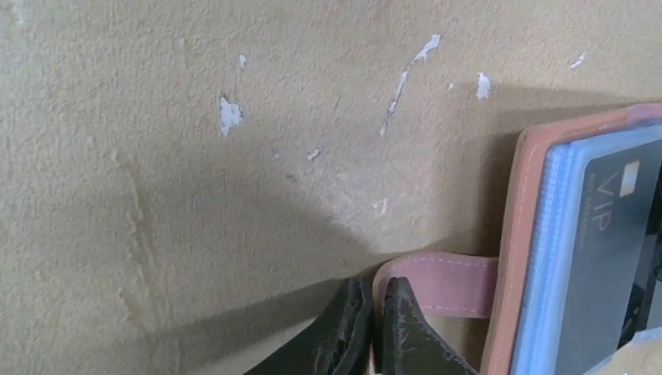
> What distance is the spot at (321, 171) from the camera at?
That's 13.8 centimetres.
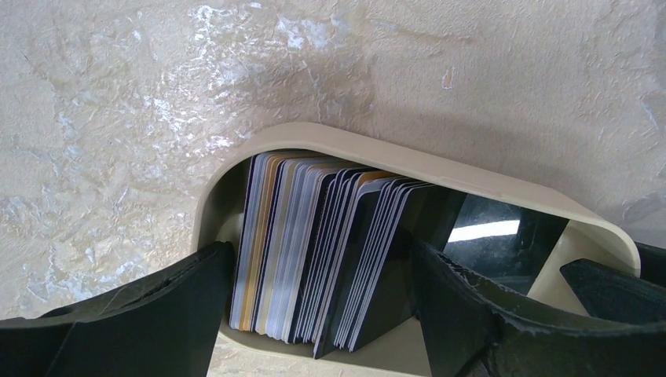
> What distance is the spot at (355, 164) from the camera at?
That's 12.7 centimetres.
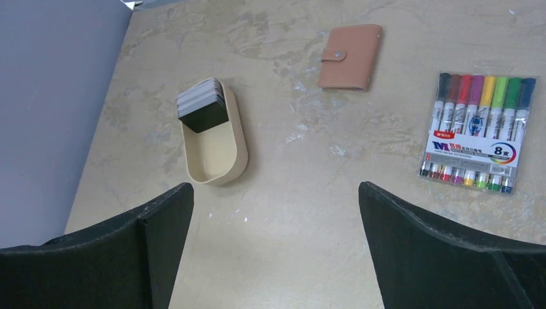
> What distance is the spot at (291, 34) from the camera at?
That's 50.0 centimetres.
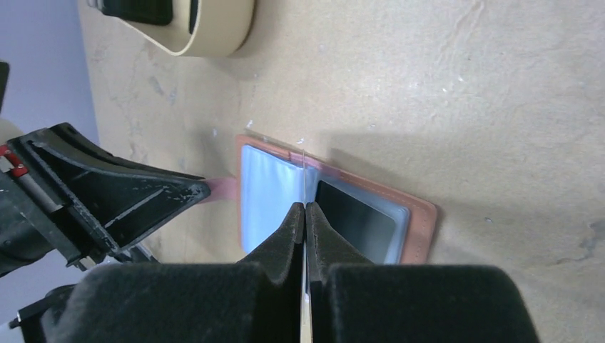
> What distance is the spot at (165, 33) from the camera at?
That's 25.9 centimetres.
